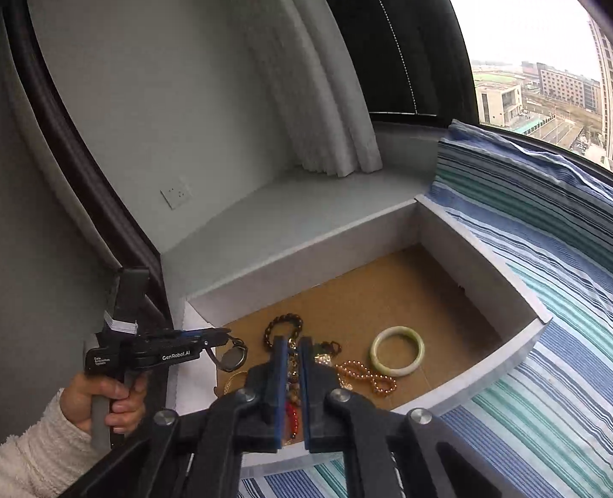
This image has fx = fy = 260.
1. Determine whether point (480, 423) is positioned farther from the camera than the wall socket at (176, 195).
No.
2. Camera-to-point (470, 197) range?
Around 54.6 centimeters.
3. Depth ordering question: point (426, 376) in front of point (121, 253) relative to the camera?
Yes.
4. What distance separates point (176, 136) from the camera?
Around 77.5 centimeters.
